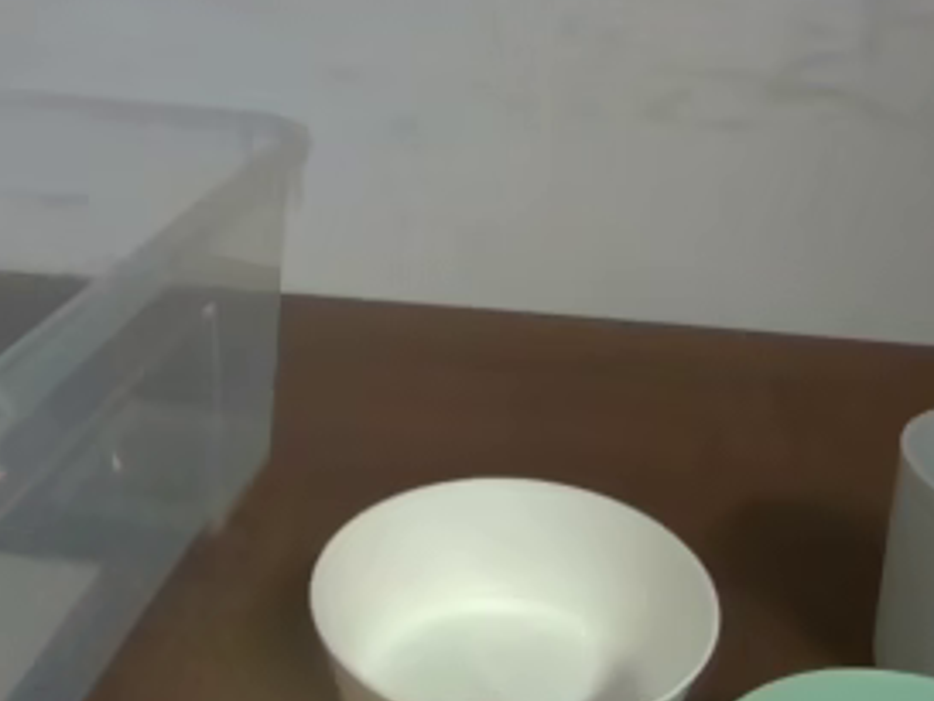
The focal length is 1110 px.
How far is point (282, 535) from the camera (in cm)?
42.6
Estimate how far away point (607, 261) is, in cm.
60.4
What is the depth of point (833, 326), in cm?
60.9
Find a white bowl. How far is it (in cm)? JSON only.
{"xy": [514, 603], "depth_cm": 38.0}
